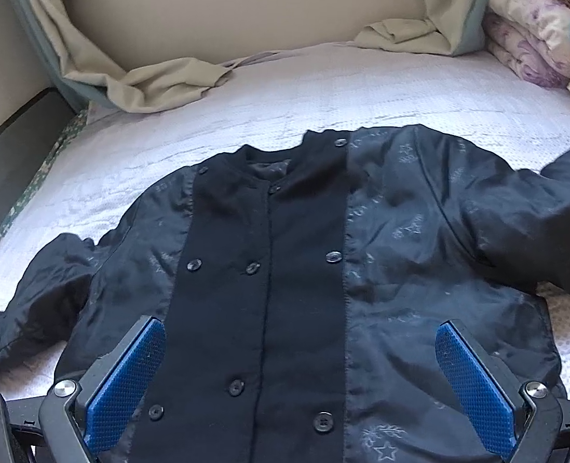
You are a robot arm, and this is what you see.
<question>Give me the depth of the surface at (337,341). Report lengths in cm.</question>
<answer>23.1</answer>
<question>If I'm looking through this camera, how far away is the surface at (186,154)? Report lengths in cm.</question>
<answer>56.3</answer>
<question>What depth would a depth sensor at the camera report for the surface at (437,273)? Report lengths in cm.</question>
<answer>23.4</answer>
